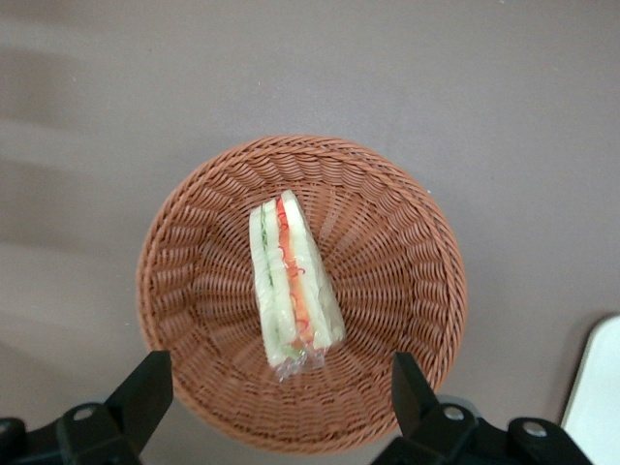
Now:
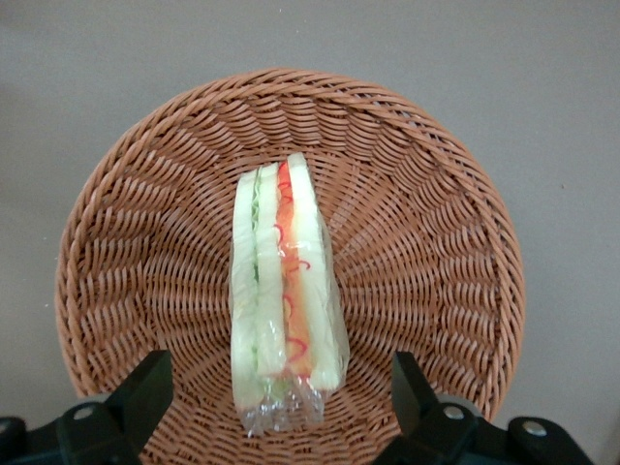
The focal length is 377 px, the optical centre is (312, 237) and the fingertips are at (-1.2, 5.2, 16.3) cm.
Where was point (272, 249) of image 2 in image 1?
[279, 263]
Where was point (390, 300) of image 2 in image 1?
[373, 284]
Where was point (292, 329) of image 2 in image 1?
[298, 314]
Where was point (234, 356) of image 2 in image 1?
[265, 335]
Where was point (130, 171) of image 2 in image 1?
[174, 223]
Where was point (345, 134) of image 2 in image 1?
[319, 170]
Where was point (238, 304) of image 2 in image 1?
[262, 303]
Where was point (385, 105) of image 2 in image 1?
[342, 150]
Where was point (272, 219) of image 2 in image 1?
[276, 242]
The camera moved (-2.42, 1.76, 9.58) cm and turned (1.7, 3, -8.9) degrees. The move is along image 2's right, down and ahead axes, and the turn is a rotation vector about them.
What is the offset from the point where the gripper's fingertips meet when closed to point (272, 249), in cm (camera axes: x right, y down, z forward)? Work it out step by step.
In image 1: (279, 263)
Lens distortion: small
With the camera's turn undone = (279, 263) rotated by (-1.7, -3, 8.9) degrees = (254, 267)
Disparity in x = 254 - 272 = -18 px
Pixels from centre = 254 - 312 = -58 px
Depth = (focal length * move right - pixels from centre * move ahead) / disparity = (377 * (-2.42) - (-58) * 9.58) / (-18) = (-912.34 - (-555.64)) / (-18) = -356.7 / (-18) = 19.8 cm
Right of the camera = (x - centre x) * depth / focal length = (272 - 312) * 19.8 / 377 = -2.1 cm
Down from the camera = (y - centre y) * depth / focal length = (249 - 237) * 19.8 / 377 = 0.6 cm
From the fingertips = (right, down, depth) - fingertips = (-2.1, 0.6, 19.8) - (-1.2, 5.2, 16.3) = (-0.9, -4.6, 3.5) cm
Between the fingers? no
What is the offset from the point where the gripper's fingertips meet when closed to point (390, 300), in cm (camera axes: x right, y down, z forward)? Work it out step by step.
In image 1: (373, 284)
Lens distortion: small
With the camera's turn undone = (373, 284) rotated by (-1.7, -3, 8.9) degrees = (344, 302)
Disparity in x = 344 - 390 = -46 px
Pixels from centre = 344 - 312 = 32 px
Depth = (focal length * move right - pixels from centre * move ahead) / disparity = (377 * (-2.42) - 32 * 9.58) / (-46) = (-912.34 - 306.56) / (-46) = -1218.9 / (-46) = 26.5 cm
Right of the camera = (x - centre x) * depth / focal length = (390 - 312) * 26.5 / 377 = 5.5 cm
Down from the camera = (y - centre y) * depth / focal length = (300 - 237) * 26.5 / 377 = 4.4 cm
From the fingertips = (right, down, depth) - fingertips = (5.5, 4.4, 26.5) - (-1.2, 5.2, 16.3) = (6.7, -0.8, 10.2) cm
Between the fingers? no
